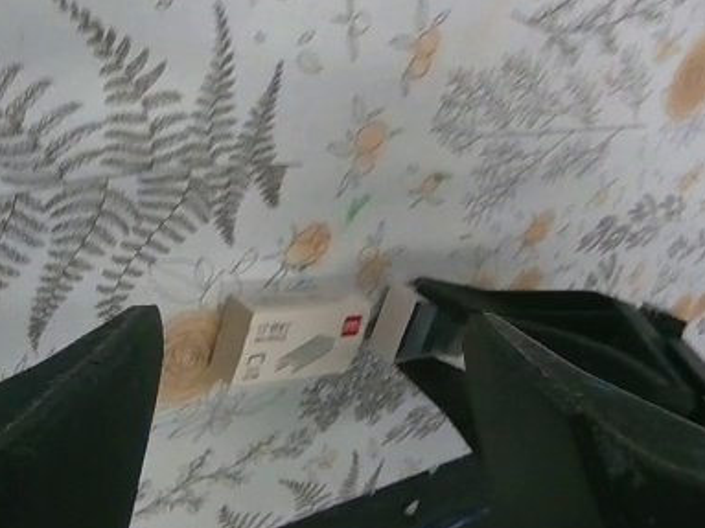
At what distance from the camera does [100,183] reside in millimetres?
193

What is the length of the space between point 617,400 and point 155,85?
0.142 metres

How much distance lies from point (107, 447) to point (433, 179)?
0.194m

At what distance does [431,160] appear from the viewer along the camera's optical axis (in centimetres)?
27.5

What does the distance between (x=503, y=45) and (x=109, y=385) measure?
207 mm

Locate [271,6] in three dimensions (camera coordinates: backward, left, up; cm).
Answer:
(-19.8, 2.3, 7.2)

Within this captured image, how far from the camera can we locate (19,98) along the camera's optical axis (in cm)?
16.8

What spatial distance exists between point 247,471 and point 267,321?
96mm

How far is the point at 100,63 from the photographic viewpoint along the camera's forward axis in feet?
0.578

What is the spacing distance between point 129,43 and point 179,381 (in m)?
0.122

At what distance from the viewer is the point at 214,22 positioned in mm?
190

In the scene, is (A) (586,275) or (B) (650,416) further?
(A) (586,275)

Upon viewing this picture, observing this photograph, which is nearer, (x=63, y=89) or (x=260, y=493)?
(x=63, y=89)

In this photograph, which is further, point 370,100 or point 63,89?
point 370,100

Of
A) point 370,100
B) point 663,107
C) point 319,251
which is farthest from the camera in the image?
point 663,107

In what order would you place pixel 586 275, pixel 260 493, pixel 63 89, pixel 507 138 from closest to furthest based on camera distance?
pixel 63 89 → pixel 507 138 → pixel 260 493 → pixel 586 275

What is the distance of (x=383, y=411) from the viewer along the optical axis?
1.141 feet

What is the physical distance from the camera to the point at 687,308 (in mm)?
542

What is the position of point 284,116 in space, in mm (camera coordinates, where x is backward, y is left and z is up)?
(-221, 21, 46)

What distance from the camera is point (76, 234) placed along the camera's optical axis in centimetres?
19.7

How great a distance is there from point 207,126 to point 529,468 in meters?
0.138

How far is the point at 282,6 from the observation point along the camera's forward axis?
200 millimetres

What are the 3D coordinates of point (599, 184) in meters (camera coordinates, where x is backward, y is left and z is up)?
(-0.364, -0.122, 0.040)
